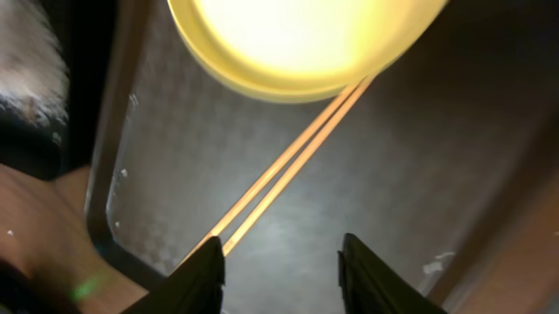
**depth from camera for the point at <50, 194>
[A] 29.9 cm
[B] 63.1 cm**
[A] 29.9 cm

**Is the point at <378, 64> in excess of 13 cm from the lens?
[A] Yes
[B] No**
[A] Yes

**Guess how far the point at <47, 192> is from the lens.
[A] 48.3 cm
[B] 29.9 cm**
[B] 29.9 cm

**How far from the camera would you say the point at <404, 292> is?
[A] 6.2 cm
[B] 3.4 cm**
[A] 6.2 cm

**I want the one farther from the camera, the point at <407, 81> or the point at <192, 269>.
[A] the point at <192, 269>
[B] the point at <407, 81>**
[B] the point at <407, 81>

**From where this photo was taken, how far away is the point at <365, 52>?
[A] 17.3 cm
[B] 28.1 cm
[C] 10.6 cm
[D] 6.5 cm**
[A] 17.3 cm

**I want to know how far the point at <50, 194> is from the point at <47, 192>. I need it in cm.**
0.4 cm

